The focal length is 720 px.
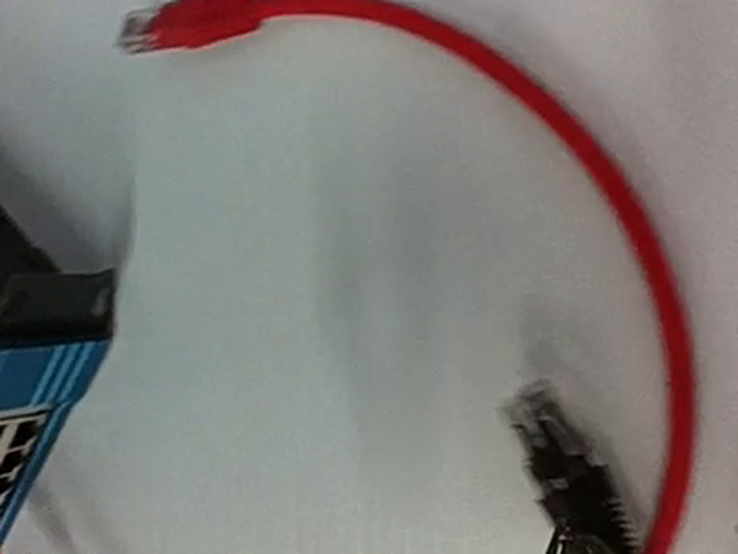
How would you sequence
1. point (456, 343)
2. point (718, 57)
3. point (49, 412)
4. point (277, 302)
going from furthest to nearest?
point (49, 412)
point (277, 302)
point (456, 343)
point (718, 57)

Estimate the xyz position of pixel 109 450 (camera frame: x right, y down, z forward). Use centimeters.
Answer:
(-7.9, 5.5, 20.8)

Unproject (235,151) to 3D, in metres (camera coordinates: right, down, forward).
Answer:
(-0.035, -0.033, 0.187)

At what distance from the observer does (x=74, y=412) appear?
0.214 m

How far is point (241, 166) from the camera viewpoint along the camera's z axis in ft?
0.610

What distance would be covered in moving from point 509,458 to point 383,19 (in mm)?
106

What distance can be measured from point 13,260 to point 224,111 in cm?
8.4

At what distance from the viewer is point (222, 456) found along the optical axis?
189mm

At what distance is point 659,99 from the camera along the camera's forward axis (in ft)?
0.461

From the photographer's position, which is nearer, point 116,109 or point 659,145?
point 659,145

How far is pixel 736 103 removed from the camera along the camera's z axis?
0.437ft

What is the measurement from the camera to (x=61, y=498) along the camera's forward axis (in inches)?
8.56

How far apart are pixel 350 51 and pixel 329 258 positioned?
51 millimetres

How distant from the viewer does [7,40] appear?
233 mm

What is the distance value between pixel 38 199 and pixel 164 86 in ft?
0.210

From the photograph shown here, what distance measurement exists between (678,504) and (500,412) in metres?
0.044

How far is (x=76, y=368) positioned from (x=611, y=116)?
159mm

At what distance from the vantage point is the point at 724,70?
0.440 ft

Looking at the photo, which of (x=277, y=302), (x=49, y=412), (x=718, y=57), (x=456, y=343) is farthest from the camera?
(x=49, y=412)

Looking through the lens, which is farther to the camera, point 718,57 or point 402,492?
point 402,492

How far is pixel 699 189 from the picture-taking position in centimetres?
13.8

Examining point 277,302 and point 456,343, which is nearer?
point 456,343

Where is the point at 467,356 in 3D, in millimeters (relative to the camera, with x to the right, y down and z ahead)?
(22, 18, 160)
